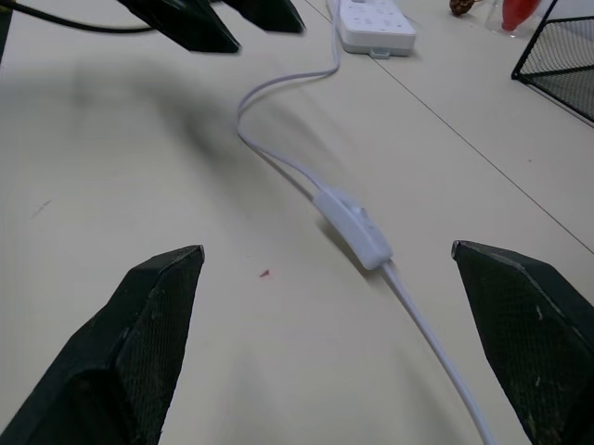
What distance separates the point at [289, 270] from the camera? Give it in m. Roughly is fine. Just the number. 0.22
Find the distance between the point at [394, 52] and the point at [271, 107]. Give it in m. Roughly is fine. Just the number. 0.21
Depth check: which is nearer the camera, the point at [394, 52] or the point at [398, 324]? point at [398, 324]
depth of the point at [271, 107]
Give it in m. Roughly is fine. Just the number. 0.34
